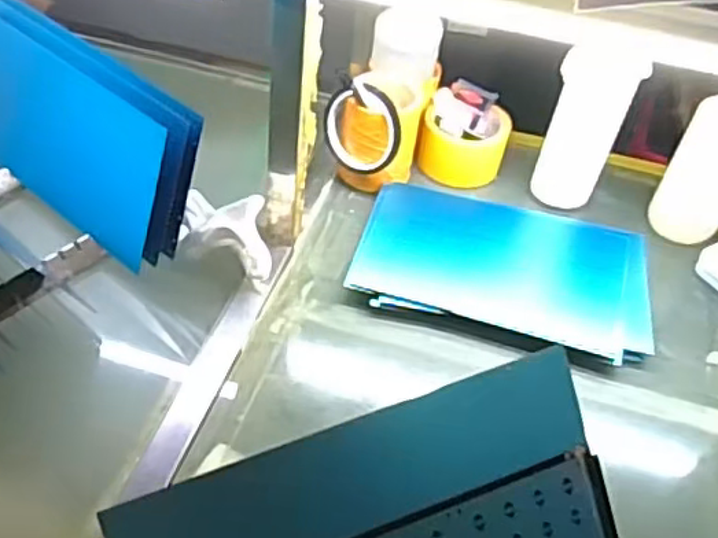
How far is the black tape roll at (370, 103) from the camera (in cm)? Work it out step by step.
Edges: (360, 76), (360, 176)
Real span ≈ 10.5 cm
Span in pixels = 176 − 76 = 100 px
Focal length ≈ 770 px
Distance = focal length × real span ÷ span in pixels = 770 × 10.5 ÷ 100 = 80.8 cm
